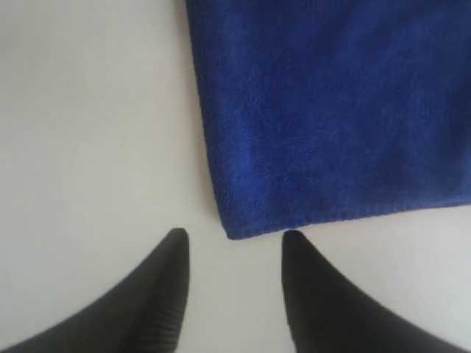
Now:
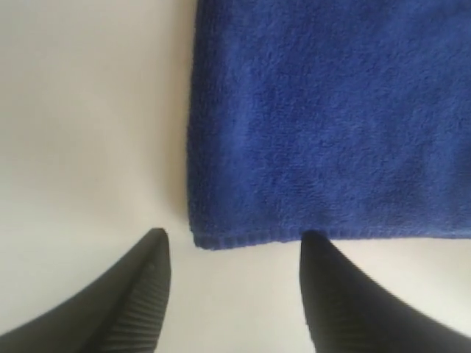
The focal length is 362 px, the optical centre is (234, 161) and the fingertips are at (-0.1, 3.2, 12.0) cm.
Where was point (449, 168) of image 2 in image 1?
[428, 149]
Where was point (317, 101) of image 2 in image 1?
[297, 120]
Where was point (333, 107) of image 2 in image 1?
[311, 122]
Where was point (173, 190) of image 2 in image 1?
[207, 197]
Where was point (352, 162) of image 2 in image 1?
[339, 159]
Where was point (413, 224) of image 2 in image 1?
[406, 200]
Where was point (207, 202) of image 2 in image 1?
[227, 207]
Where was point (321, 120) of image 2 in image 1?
[304, 134]
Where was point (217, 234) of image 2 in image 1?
[238, 228]
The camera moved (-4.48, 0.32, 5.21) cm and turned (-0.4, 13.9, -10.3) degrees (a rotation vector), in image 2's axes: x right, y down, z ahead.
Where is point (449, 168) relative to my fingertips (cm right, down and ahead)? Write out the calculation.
In image 1: (428, 149)
Lens distortion: small
Corrected for the turn = (428, 149) rotated by (0.4, -13.9, 10.3) degrees = (326, 172)
Parallax in x = 326 - 449 = -123 px
Pixels from centre = 326 - 234 = 92 px
Depth = (focal length * move right - pixels from centre * move ahead) / parallax = (362 * (-4.48) - 92 * 5.21) / (-123) = (-1621.76 - 479.32) / (-123) = -2101.08 / (-123) = 17.1 cm
Right of the camera: about 10.0 cm
Down from the camera: about 0.3 cm
From the fingertips = (right, down, depth) - fingertips = (10.0, 0.3, 17.1) - (-0.1, 3.2, 12.0) = (10.1, -2.9, 5.1) cm
Between the fingers? no
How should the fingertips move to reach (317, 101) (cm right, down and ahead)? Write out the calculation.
In image 1: (297, 120)
Lens distortion: small
Corrected for the turn = (297, 120) rotated by (0.4, -13.9, 10.3) degrees = (215, 122)
Parallax in x = 215 - 317 = -102 px
Pixels from centre = 215 - 234 = -19 px
Depth = (focal length * move right - pixels from centre * move ahead) / parallax = (362 * (-4.48) - (-19) * 5.21) / (-102) = (-1621.76 - (-98.99)) / (-102) = -1522.77 / (-102) = 14.9 cm
Right of the camera = (x - centre x) * depth / focal length = (317 - 234) * 14.9 / 362 = 3.4 cm
Down from the camera = (y - centre y) * depth / focal length = (101 - 161) * 14.9 / 362 = -2.5 cm
From the fingertips = (right, down, depth) - fingertips = (3.4, -2.5, 14.9) - (-0.1, 3.2, 12.0) = (3.5, -5.7, 2.9) cm
Between the fingers? no
